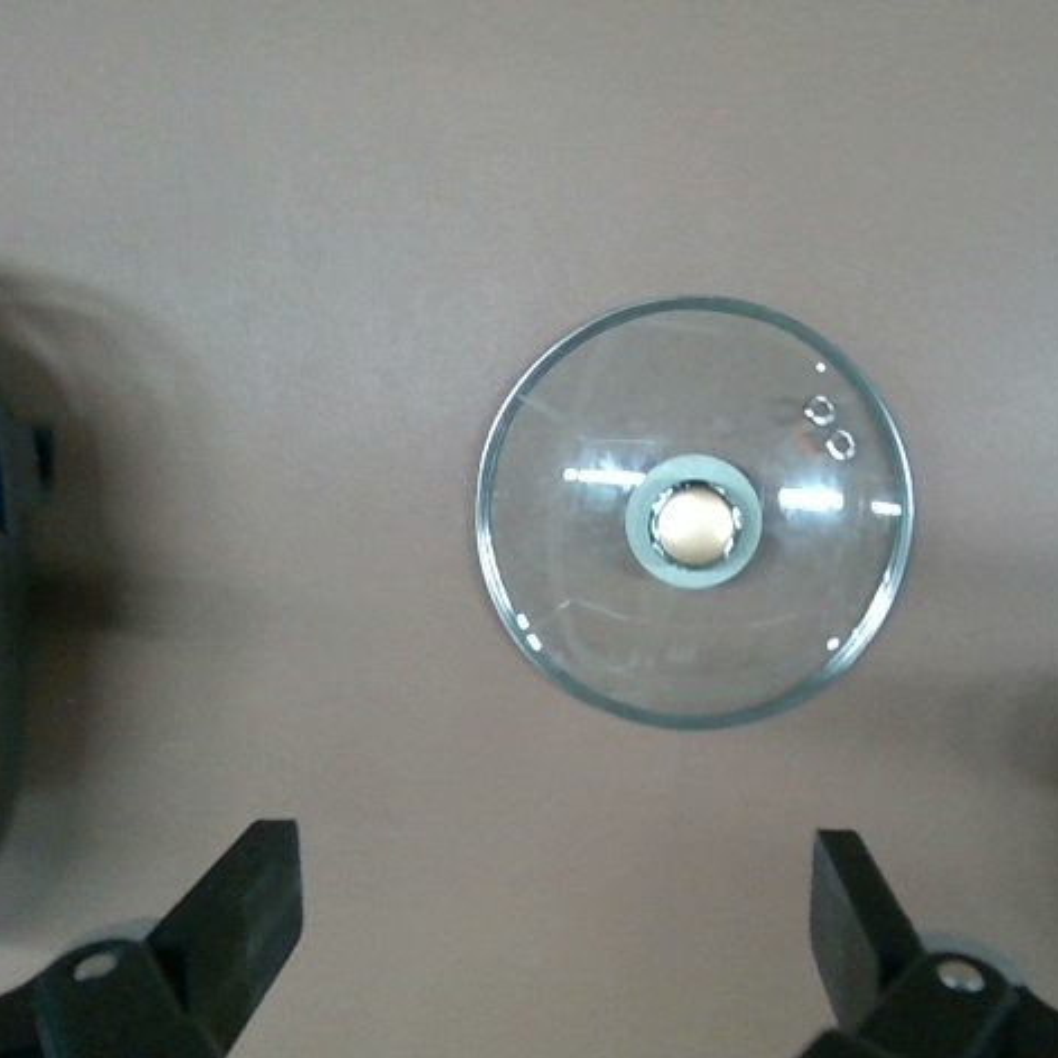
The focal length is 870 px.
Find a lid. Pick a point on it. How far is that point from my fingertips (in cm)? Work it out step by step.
Where the fingertips would meet: pixel (557, 876), depth ≈ 16.4 cm
Lid: pixel (698, 494), depth ≈ 44.2 cm
Forward = object depth − fingertip depth = 44.2 − 16.4 = 27.8 cm
Right of the fingertips ≈ 5.4 cm
Down from the fingertips ≈ -8.9 cm
Straight-line distance = √(forward² + right² + down²) = √(27.8² + 5.4² + (-8.9)²) = 29.7 cm
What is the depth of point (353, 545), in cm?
50.1
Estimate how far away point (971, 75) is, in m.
0.451
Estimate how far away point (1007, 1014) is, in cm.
9.9
